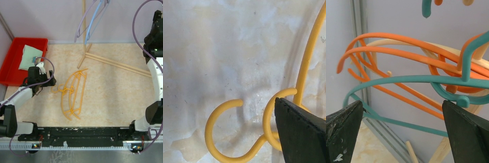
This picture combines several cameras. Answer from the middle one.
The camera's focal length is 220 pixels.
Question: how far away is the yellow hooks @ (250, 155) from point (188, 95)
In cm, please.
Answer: About 8.1 cm, straight-line.

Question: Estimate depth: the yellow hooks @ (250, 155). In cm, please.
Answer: Looks like 21.4 cm.

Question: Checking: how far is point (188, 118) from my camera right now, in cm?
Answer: Somewhere near 20.6 cm.

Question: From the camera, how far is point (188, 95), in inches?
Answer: Approximately 8.1 in.

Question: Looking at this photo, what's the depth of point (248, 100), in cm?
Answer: Point (248, 100) sits about 22.7 cm away.

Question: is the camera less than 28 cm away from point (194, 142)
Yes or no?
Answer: yes

